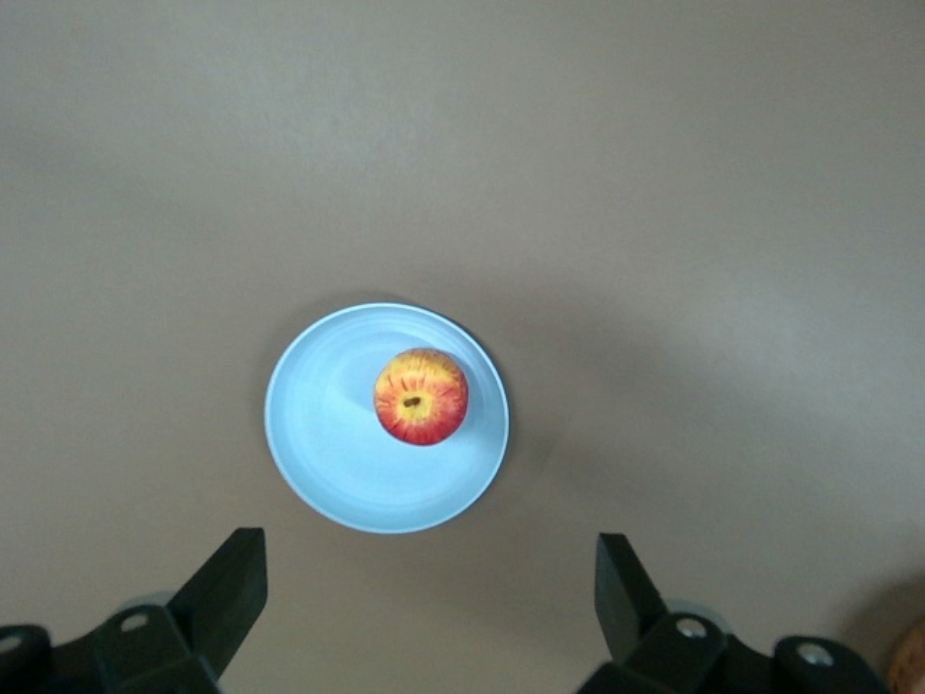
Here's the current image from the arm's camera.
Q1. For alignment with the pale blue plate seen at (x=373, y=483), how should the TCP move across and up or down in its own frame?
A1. left by 7.2 cm and down by 8.0 cm

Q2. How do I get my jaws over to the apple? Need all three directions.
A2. left by 2.3 cm, up by 1.4 cm and forward by 25.1 cm

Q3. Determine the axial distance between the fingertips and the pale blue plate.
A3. 31.9 cm

